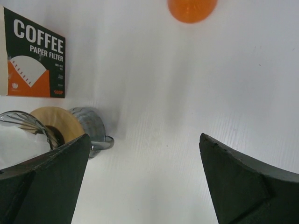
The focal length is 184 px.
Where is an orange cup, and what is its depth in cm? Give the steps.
Position in the image: (191, 9)
Edges: (170, 11), (212, 11)
Apparent size = 212 - 170 = 42 px
Real size ~ 7.6 cm
Depth = focal length * real size / apparent size = 184 * 7.6 / 42 = 33.3 cm
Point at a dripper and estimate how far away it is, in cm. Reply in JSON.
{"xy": [58, 122], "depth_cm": 27.8}
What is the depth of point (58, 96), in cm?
37.4
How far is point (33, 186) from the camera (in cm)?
7.4
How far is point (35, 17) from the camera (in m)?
0.406
